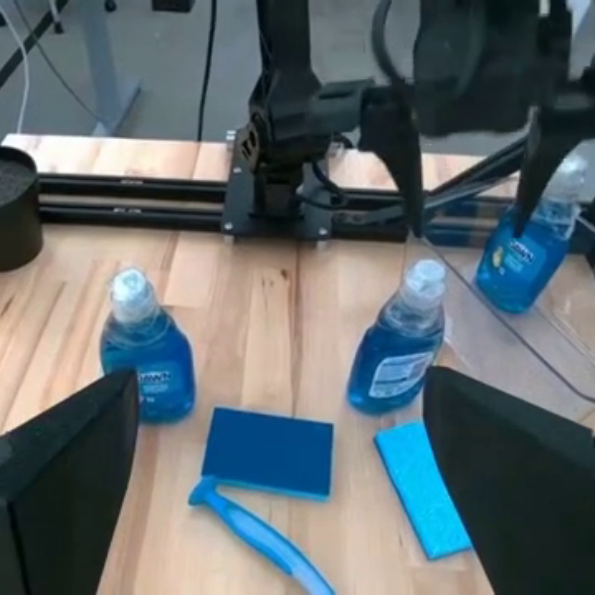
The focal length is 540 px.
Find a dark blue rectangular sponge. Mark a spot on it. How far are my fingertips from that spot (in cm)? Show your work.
Where the fingertips would meet: pixel (286, 396), depth ~ 11.0 cm
Dark blue rectangular sponge: pixel (268, 453), depth ~ 44.5 cm
Ahead = object depth - fingertip depth = 44.5 - 11.0 = 33.5 cm
Right of the fingertips ~ 1.6 cm
Down from the fingertips ~ 10.7 cm
Straight-line distance = sqrt(ahead**2 + right**2 + down**2) = sqrt(33.5**2 + 1.6**2 + 10.7**2) = 35.2 cm
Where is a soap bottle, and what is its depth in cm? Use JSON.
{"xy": [521, 258], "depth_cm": 51.0}
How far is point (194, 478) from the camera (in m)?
0.444
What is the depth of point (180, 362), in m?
0.423
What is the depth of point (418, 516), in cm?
40.8
